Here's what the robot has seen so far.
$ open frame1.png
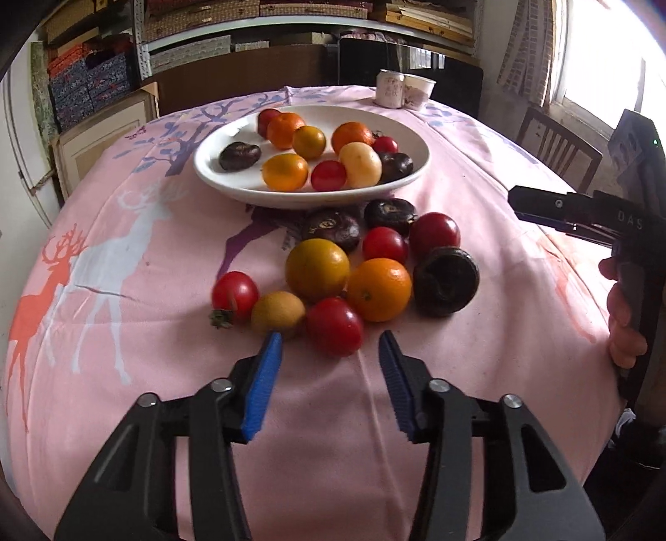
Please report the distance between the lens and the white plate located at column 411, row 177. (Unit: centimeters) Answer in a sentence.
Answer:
The depth of the white plate located at column 411, row 177 is 19.2 centimeters.
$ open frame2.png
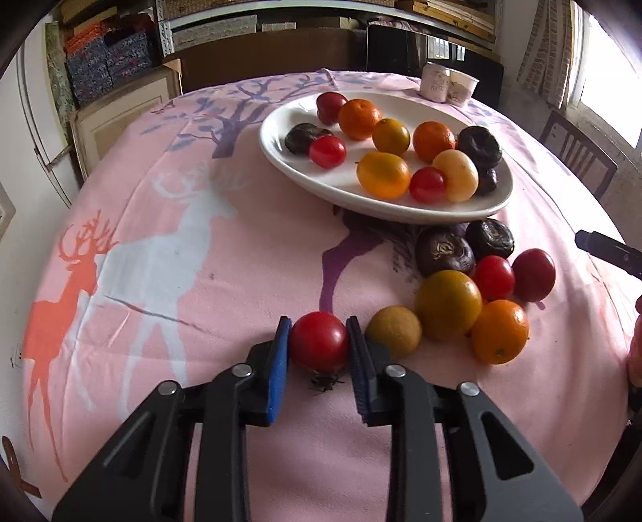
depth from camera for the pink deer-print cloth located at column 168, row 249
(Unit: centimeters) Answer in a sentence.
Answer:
The pink deer-print cloth located at column 168, row 249 is at a depth of 15.6 centimeters.
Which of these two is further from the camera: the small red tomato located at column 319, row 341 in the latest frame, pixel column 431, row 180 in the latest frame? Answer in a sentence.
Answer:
For the small red tomato located at column 319, row 341 in the latest frame versus pixel column 431, row 180 in the latest frame, the deeper object is pixel column 431, row 180 in the latest frame.
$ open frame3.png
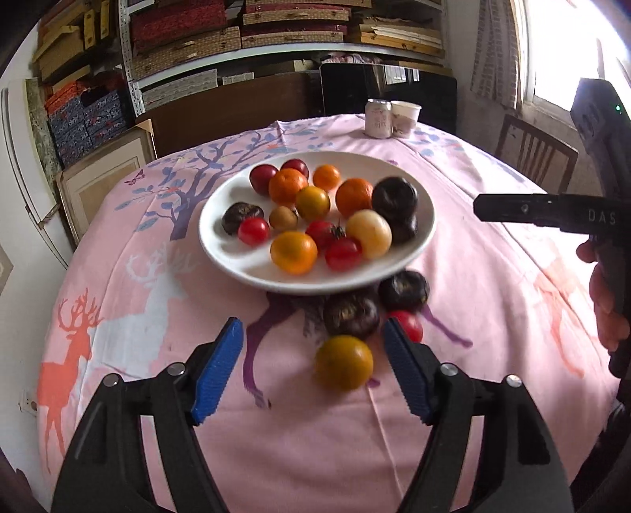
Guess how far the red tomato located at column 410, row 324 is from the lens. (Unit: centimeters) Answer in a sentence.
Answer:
The camera sees the red tomato located at column 410, row 324 at a depth of 15.5 centimeters.
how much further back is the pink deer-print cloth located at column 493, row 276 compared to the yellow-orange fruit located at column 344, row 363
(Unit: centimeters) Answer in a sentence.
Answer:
Behind the yellow-orange fruit located at column 344, row 363, at a greater camera distance, sits the pink deer-print cloth located at column 493, row 276, by 7.1 centimeters.
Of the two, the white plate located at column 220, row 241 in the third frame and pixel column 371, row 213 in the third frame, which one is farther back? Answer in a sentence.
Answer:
Of the white plate located at column 220, row 241 in the third frame and pixel column 371, row 213 in the third frame, the one sitting further away is the white plate located at column 220, row 241 in the third frame.
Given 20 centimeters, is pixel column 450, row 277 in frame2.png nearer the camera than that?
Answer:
Yes.
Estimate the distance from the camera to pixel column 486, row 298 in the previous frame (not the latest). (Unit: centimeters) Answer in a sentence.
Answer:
Seen from the camera, pixel column 486, row 298 in the previous frame (not the latest) lies at a depth of 12.9 centimeters.
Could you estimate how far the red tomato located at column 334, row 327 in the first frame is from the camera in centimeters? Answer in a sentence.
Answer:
The depth at the red tomato located at column 334, row 327 in the first frame is 11.8 centimeters.
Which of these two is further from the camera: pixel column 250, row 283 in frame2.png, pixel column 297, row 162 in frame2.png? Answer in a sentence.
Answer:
Comparing pixel column 297, row 162 in frame2.png and pixel column 250, row 283 in frame2.png, the more distant object is pixel column 297, row 162 in frame2.png.
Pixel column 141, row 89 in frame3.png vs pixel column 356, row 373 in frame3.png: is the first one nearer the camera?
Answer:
No.
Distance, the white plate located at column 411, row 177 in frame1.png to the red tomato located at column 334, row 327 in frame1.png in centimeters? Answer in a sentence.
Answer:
Taking depth into account, the white plate located at column 411, row 177 in frame1.png and the red tomato located at column 334, row 327 in frame1.png are 14.3 centimeters apart.
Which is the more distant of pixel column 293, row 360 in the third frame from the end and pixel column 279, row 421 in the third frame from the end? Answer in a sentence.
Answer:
Of the pair pixel column 293, row 360 in the third frame from the end and pixel column 279, row 421 in the third frame from the end, the one farther out is pixel column 293, row 360 in the third frame from the end.
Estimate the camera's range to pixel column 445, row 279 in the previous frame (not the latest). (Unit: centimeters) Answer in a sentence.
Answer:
Measured from the camera, pixel column 445, row 279 in the previous frame (not the latest) is 11.4 centimeters away.
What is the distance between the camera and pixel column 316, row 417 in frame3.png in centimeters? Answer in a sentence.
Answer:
Pixel column 316, row 417 in frame3.png lies at roughly 13.2 centimeters from the camera.
